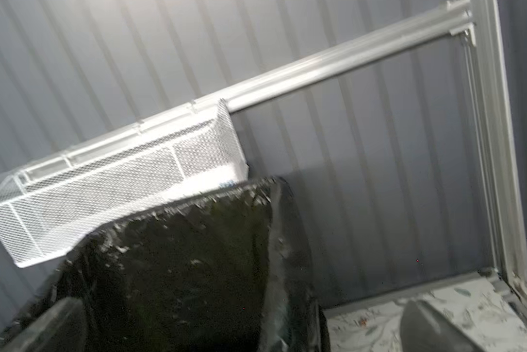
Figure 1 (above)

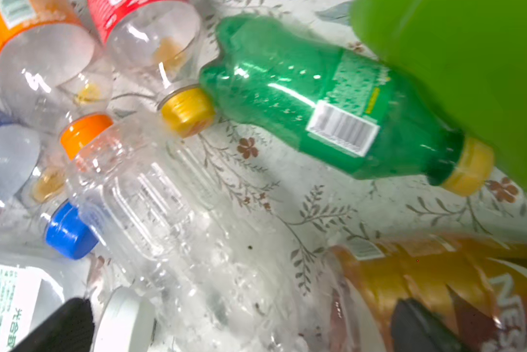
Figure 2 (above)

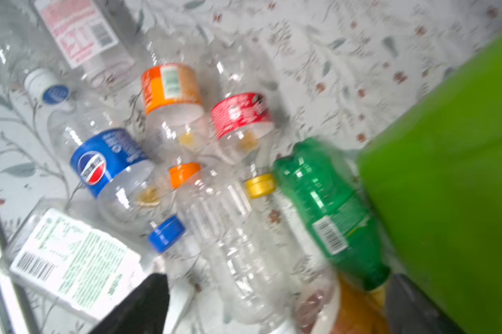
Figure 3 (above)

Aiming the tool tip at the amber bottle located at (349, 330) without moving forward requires 6.0 cm right and 14.6 cm down.
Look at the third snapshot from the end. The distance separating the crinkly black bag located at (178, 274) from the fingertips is 40.2 cm.
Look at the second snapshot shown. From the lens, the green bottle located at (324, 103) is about 16.3 cm away.
